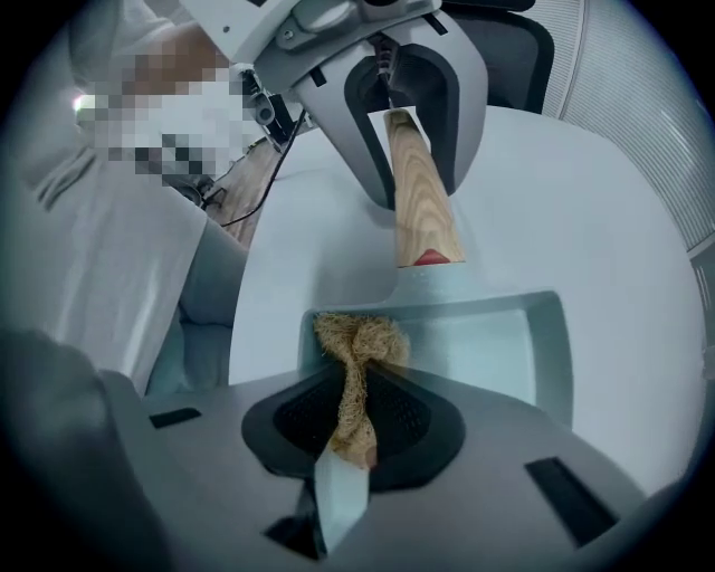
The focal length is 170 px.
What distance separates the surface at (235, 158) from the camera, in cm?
Around 176cm.

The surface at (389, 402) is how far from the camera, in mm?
Depth: 76mm.

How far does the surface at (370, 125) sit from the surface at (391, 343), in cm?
About 14cm, straight-line.

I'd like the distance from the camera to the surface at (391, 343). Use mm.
Roughly 111mm from the viewpoint.

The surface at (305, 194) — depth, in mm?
181mm or so.

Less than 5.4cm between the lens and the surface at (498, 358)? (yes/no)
No

